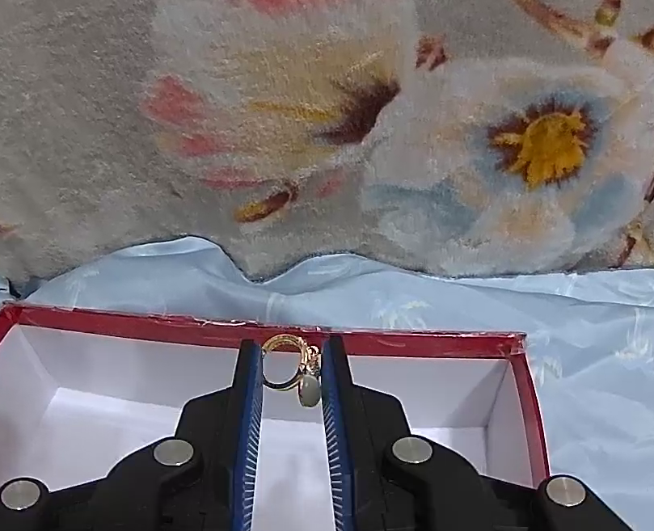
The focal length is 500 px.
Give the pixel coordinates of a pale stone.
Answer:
(304, 372)

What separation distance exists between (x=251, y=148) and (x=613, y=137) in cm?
23.8

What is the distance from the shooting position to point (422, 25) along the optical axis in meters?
0.25

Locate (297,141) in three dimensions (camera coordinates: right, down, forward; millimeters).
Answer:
(-18, -79, 311)

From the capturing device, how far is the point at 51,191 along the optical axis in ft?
1.18

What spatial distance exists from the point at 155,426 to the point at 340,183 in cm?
21.0

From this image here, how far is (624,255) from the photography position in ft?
1.22

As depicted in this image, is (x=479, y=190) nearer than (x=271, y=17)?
No

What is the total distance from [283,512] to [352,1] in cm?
28.8

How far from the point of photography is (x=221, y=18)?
0.25 metres

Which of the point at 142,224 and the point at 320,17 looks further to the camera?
the point at 142,224

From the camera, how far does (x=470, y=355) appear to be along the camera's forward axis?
0.844 feet

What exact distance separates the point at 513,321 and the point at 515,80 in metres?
0.15

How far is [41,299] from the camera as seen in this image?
390mm

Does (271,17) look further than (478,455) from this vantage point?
No

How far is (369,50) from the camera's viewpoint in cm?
26.0

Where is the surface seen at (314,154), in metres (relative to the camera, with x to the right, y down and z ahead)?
(-0.008, -0.071, 0.319)

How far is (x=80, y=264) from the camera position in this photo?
42.3 centimetres
